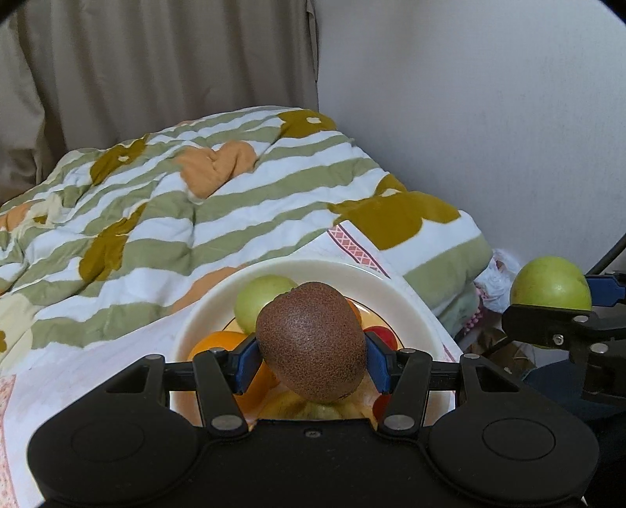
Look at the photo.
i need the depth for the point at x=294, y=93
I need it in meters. 1.148 m
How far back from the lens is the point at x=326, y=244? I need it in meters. 0.317 m
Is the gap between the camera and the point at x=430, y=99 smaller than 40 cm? No
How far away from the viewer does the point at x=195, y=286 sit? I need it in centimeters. 47.5 cm
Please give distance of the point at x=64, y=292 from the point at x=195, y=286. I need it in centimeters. 33.2 cm
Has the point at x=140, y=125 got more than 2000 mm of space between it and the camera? No
